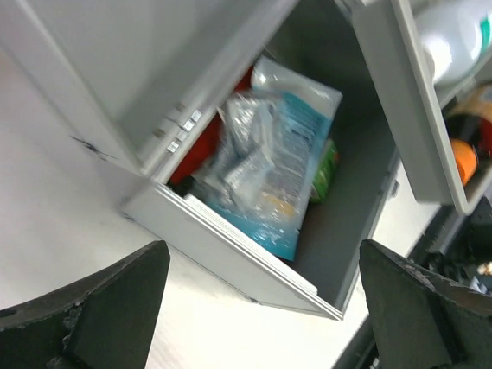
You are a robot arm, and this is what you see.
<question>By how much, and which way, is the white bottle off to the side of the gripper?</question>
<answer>4.5 in right.</answer>
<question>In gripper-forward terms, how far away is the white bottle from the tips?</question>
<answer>4.7 in.</answer>
